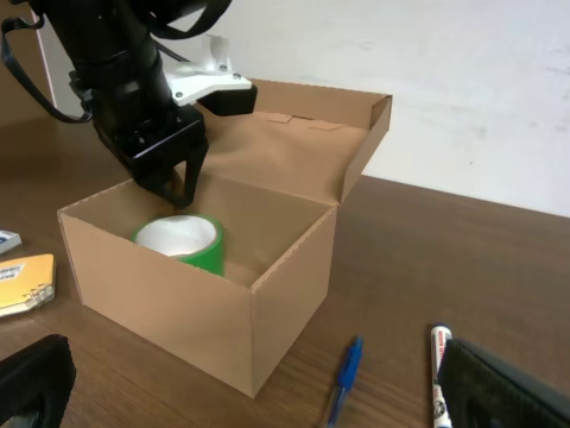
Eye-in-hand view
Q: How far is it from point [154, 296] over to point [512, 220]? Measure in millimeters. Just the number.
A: 471
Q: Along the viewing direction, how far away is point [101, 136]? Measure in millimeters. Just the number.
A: 291
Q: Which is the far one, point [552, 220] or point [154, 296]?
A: point [552, 220]
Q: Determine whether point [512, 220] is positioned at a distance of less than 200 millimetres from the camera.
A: No
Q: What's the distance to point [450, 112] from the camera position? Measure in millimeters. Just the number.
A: 548
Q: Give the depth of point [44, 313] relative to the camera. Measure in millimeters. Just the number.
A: 340
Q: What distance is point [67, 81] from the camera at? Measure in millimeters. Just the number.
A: 908
